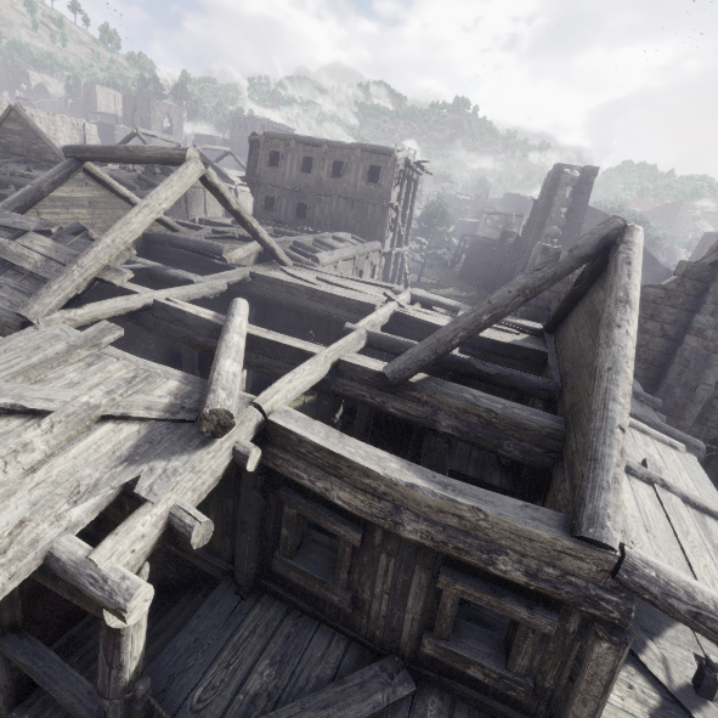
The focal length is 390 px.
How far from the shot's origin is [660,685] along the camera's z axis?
238 inches

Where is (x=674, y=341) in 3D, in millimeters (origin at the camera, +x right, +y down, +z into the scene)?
(10010, -552, 12438)

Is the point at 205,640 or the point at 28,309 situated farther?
the point at 28,309

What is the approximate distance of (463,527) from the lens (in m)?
4.62

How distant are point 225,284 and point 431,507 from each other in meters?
8.73

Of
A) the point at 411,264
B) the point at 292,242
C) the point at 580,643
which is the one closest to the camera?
the point at 580,643

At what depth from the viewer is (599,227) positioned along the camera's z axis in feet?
21.4

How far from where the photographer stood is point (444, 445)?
23.4 ft

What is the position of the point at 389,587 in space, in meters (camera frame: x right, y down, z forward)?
(0.41, 3.12, 5.37)

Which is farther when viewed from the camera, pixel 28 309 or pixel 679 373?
pixel 679 373

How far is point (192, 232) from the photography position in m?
14.5

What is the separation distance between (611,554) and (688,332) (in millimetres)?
11259

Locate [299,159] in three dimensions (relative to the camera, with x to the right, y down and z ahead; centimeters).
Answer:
(-377, -1261, 2437)

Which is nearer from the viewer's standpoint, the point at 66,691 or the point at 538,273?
the point at 66,691

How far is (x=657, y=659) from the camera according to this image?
20.8ft

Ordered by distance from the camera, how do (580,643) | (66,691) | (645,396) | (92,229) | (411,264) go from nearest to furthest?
(580,643) < (66,691) < (645,396) < (92,229) < (411,264)

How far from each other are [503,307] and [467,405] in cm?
178

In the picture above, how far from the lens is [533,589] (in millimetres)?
4421

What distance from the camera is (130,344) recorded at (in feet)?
48.4

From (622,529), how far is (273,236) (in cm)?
1611

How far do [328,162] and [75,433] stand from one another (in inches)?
913

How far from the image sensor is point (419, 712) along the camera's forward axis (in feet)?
17.0

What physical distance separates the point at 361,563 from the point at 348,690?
5.10 feet
